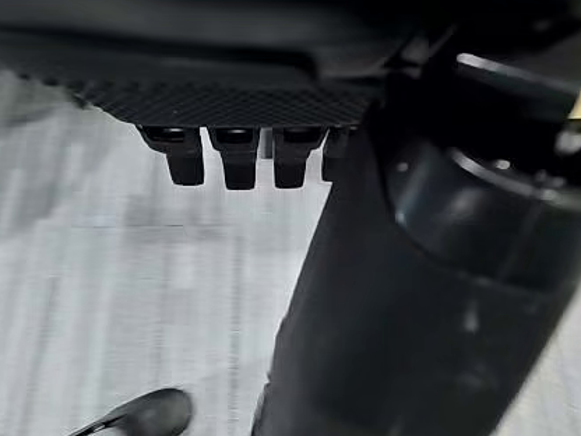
(1) Pixel [46, 42] is how far from the camera?
Solution: Approximately 53 mm.
(2) Of pixel [101, 234] and pixel [523, 235], which is a longer way from the camera?
Solution: Pixel [101, 234].
(3) Work out how far pixel [91, 239] is from the camera's viewpoint.
Solution: Approximately 694 mm.
